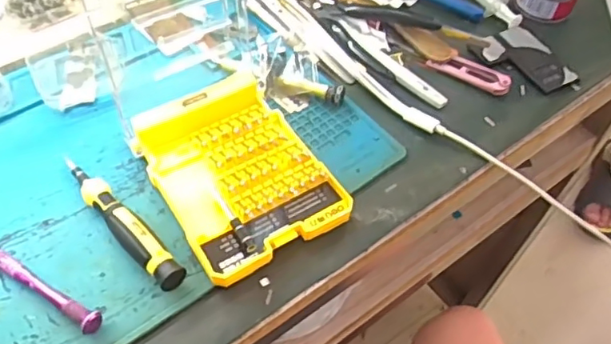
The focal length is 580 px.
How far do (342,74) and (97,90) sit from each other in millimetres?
194

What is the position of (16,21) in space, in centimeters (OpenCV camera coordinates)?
(-24.8, -12.9, 49.9)

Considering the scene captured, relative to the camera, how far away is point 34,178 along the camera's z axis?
1.328ft

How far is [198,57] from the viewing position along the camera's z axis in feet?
1.547

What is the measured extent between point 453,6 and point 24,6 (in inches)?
14.90

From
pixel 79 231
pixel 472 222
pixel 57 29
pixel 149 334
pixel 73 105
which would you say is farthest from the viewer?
pixel 472 222

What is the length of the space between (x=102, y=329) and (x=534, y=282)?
1.000 meters

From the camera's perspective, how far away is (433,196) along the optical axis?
41.1cm

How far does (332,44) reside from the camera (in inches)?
18.99

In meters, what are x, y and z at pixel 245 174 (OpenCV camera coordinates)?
(-0.041, 0.001, 0.397)

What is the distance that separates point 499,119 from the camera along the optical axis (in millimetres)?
462

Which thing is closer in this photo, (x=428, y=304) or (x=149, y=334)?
(x=149, y=334)

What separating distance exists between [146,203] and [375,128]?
0.177 m

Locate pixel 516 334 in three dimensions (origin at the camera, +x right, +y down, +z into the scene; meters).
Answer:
(0.419, 0.322, 1.158)

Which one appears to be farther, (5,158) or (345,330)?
(345,330)

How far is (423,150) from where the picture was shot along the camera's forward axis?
434 mm

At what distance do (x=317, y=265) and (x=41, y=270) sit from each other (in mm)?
174

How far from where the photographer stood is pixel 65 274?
36.5 centimetres

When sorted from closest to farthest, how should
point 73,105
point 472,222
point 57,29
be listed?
point 73,105 → point 57,29 → point 472,222

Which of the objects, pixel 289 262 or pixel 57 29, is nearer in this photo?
pixel 289 262

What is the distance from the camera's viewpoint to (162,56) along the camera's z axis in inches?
18.73

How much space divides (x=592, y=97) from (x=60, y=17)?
45.9cm

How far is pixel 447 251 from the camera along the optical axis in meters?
0.574
